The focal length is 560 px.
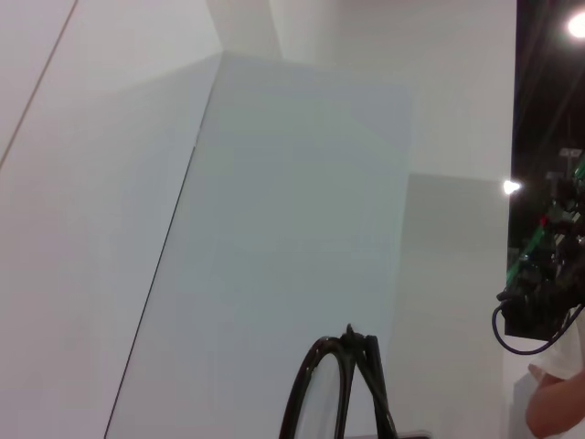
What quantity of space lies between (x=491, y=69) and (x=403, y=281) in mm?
958

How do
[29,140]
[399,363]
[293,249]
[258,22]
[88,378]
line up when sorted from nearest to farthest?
[29,140] → [88,378] → [293,249] → [258,22] → [399,363]

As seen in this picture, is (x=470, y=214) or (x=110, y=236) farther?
(x=470, y=214)

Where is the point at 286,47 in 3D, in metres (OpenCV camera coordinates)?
(0.000, -0.506, 1.613)

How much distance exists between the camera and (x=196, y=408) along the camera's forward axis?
33.00 inches

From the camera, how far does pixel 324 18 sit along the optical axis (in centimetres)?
215.0

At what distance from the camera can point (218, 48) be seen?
1.07 m

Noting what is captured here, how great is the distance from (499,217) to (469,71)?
630 mm

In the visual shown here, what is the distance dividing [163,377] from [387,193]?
19.00 inches

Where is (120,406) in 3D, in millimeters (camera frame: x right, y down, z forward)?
(-249, 276, 840)

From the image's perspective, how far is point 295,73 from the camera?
1084 millimetres

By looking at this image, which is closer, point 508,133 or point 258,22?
point 258,22

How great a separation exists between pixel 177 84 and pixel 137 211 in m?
0.23

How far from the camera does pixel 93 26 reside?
67.5 cm

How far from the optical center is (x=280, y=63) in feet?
3.57

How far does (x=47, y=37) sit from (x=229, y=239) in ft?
1.45

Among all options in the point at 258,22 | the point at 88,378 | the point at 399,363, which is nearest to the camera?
the point at 88,378

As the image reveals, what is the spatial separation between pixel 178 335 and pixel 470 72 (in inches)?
69.92

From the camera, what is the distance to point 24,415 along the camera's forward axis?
636mm

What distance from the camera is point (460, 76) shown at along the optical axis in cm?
220.6

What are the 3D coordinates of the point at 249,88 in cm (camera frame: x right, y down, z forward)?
(-7.0, -25.6, 106.6)

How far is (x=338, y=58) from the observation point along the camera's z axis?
2.26m

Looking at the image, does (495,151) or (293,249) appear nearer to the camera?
(293,249)
